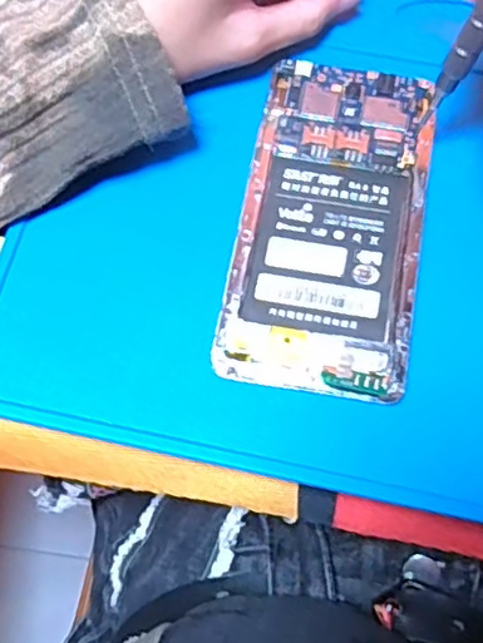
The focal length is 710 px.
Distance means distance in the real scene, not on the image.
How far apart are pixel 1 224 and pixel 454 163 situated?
182mm

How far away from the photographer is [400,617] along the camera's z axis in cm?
30.5

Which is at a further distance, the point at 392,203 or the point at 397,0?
the point at 397,0

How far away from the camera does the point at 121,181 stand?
292 millimetres

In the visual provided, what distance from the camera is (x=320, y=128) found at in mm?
290

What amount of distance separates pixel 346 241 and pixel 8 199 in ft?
0.434

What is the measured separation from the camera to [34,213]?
0.934ft

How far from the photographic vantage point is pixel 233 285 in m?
0.271

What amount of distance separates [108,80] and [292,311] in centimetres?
11.1

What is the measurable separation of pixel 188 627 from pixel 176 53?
23.4 centimetres

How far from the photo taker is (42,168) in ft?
0.922

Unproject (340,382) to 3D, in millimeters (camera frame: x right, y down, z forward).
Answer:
(35, 22, 254)

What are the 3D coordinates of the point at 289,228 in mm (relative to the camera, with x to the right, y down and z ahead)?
(19, -36, 279)

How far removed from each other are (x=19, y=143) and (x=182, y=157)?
0.211 ft

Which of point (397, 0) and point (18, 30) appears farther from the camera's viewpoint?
point (397, 0)

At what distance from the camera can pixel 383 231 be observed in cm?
27.8

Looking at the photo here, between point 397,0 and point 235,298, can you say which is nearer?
point 235,298

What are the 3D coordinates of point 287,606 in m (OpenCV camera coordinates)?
(0.019, 0.118, 0.297)

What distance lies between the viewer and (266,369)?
0.854ft

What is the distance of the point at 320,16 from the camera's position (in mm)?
297

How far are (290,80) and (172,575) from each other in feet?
0.793
